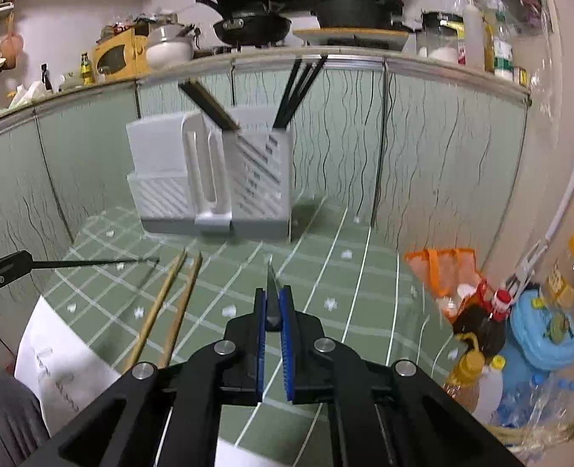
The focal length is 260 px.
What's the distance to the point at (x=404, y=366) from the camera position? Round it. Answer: About 0.07m.
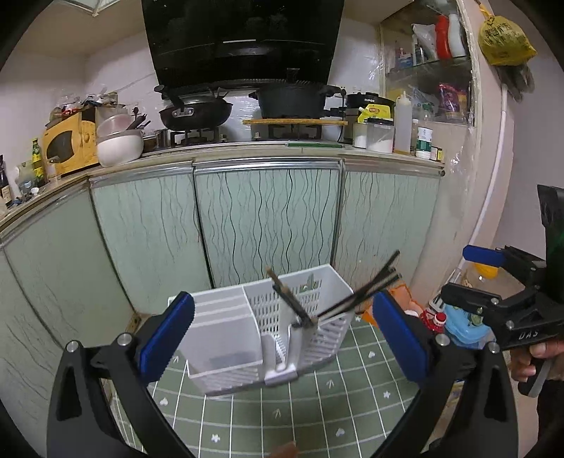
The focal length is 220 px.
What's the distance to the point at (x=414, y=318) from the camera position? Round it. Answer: About 0.08m.
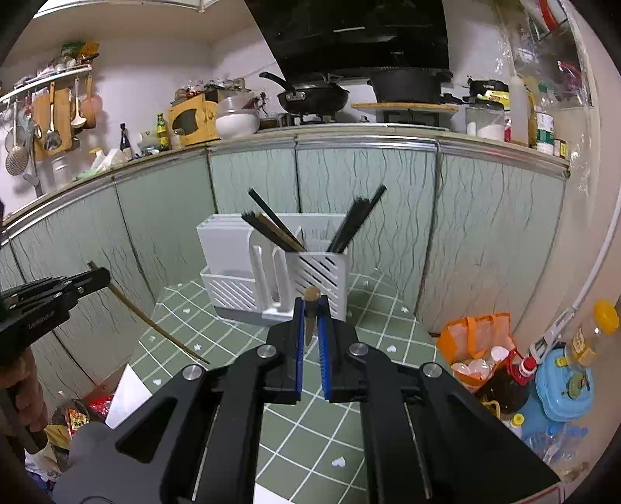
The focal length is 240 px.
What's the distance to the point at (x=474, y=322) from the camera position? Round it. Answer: About 0.53m.
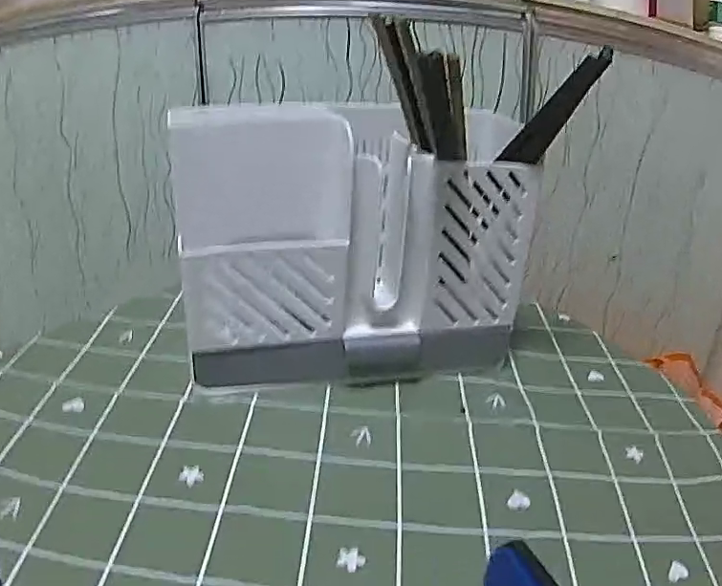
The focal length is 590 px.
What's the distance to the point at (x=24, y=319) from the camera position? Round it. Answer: About 0.92m.
